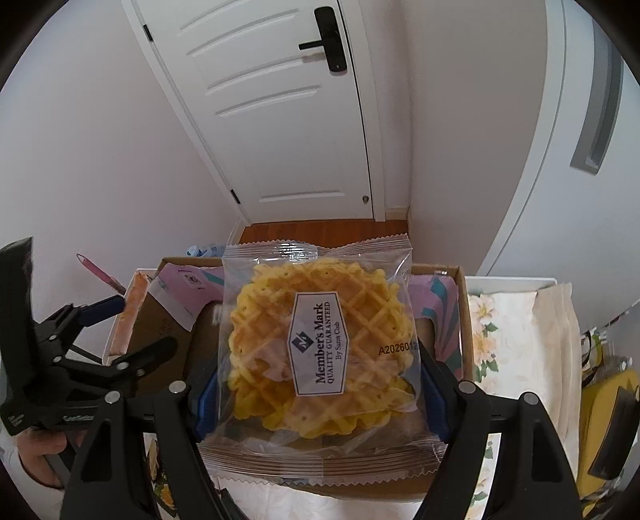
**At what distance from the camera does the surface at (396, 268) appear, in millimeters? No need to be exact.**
Somewhere near 131 mm.

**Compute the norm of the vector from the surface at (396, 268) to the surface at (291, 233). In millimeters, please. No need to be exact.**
Best guess: 1302 mm.

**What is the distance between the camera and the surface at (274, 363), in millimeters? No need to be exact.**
90 mm.

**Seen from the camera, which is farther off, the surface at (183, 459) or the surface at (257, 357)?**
I'd go with the surface at (257, 357).

